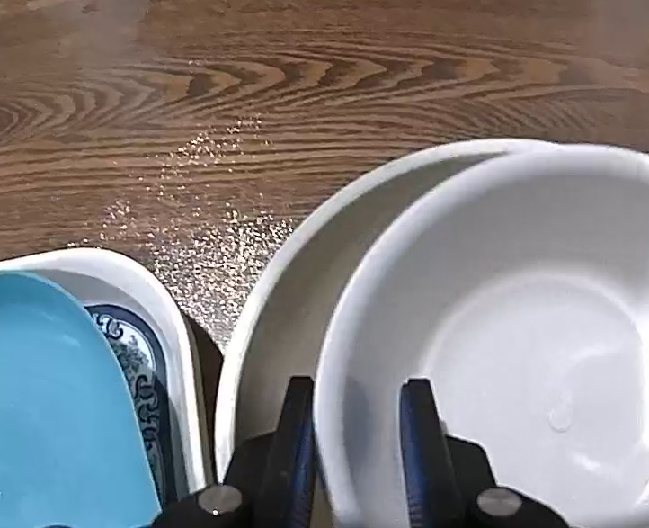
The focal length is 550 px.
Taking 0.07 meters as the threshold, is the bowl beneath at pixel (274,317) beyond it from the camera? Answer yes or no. yes
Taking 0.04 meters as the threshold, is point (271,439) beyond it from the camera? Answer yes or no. yes
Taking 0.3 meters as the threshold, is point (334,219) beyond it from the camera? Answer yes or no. no
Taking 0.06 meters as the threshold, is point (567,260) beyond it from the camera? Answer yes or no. yes
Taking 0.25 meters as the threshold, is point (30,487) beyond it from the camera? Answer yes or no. no
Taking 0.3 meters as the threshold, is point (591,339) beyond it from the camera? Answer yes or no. no
